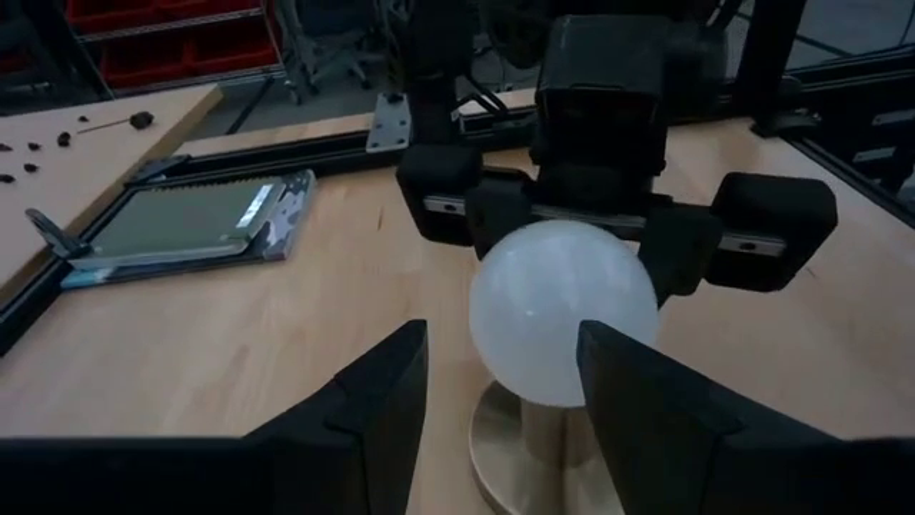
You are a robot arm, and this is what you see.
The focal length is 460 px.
Operator: With respect to the gripper, is the globe at <561, 315> located on the left or on the right?
Robot: right
Operator: Robot, how far forward along the tool axis is the globe at <561, 315> from your fingertips in mm? Just the number.
Robot: 28
